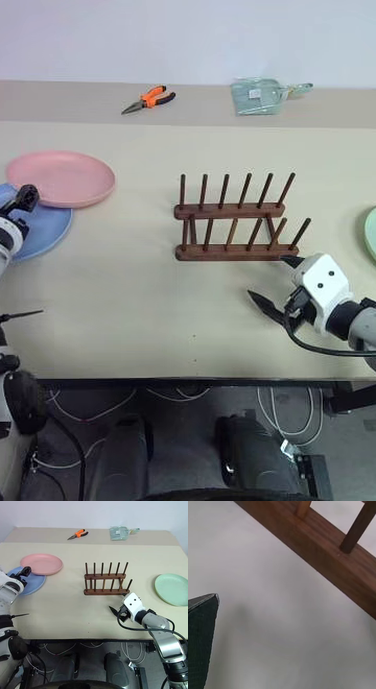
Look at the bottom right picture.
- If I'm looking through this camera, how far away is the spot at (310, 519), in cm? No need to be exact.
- 17 cm
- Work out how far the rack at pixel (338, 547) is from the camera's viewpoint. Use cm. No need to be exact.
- 16 cm
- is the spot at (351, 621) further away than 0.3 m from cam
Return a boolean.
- false
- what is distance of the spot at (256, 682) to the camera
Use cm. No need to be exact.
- 12 cm
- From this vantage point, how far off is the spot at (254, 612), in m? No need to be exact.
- 0.14 m
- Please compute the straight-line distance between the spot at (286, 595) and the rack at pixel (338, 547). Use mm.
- 45 mm
